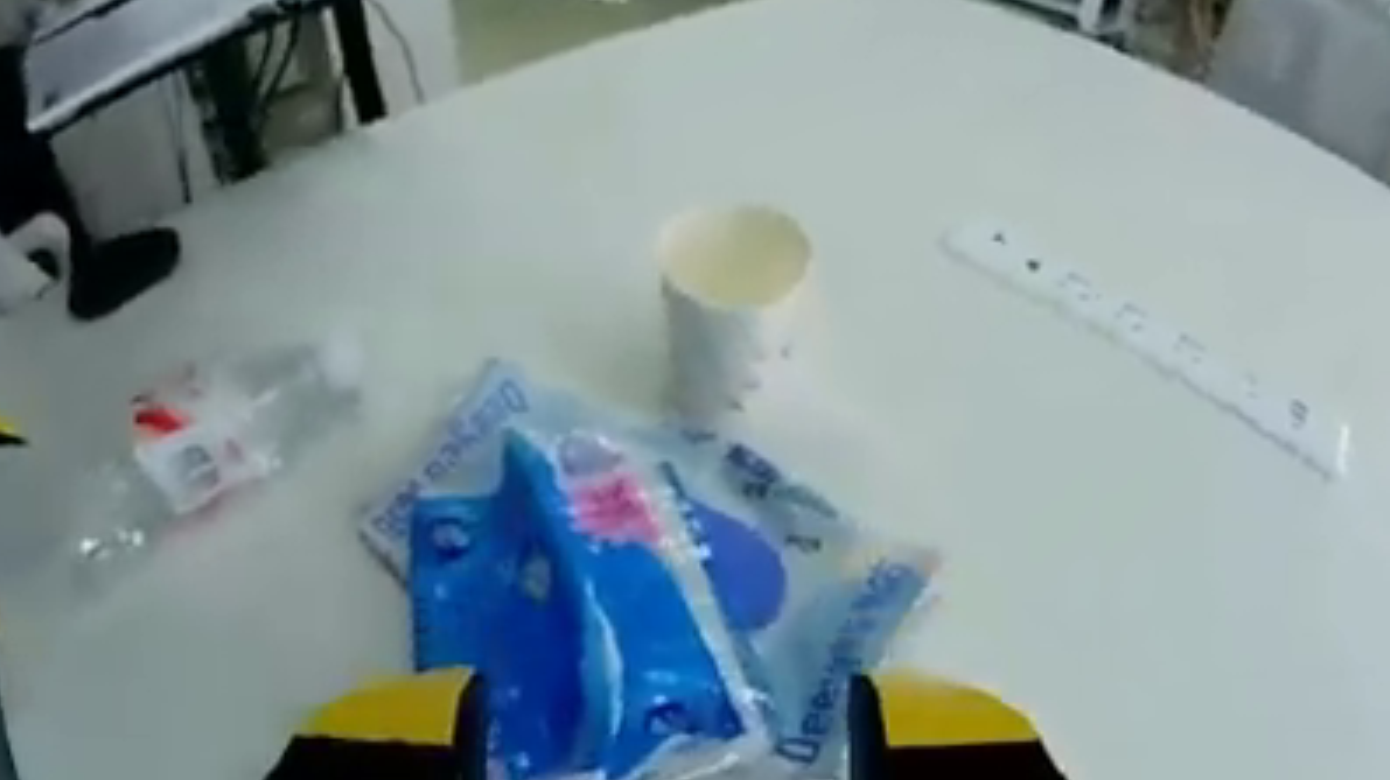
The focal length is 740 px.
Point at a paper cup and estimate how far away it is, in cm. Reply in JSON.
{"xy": [730, 264], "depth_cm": 30.5}
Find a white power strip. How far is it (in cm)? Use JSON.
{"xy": [985, 246], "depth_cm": 43.5}
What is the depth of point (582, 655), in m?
0.209
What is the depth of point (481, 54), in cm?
287.9
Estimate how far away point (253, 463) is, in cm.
30.1
